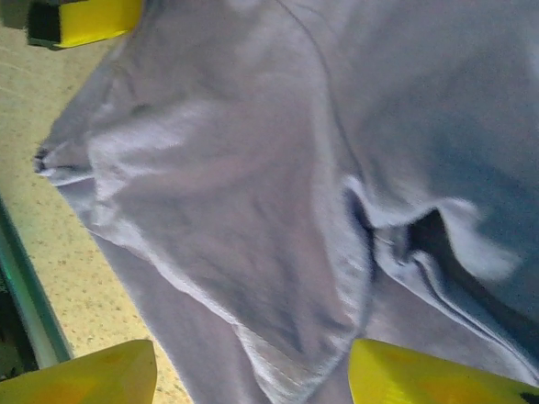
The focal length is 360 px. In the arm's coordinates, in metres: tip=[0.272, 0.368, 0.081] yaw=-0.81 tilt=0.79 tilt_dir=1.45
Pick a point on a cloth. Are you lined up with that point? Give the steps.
Cloth: pixel (260, 158)
Spot straight below the gripper: (339, 322)
Gap right in the image ≈ -0.035 m
Gap up in the image ≈ 0.076 m
Image right, in the arm's axes = (cos(yaw), sin(yaw)) = (cos(-0.81), sin(-0.81)) = (0.689, -0.724)
Image up, in the arm's axes = (-sin(yaw), cos(yaw)) = (0.724, 0.689)
Move = gap right × image right + gap up × image up = -0.035 × (0.689, -0.724) + 0.076 × (0.724, 0.689) = (0.031, 0.078) m
Goal = tip + move = (0.272, 0.368) + (0.031, 0.078) = (0.303, 0.446) m
Length of the move = √(0.031² + 0.078²) = 0.084 m
Lined up (within 0.02 m)? 0.084 ≥ 0.02, so no
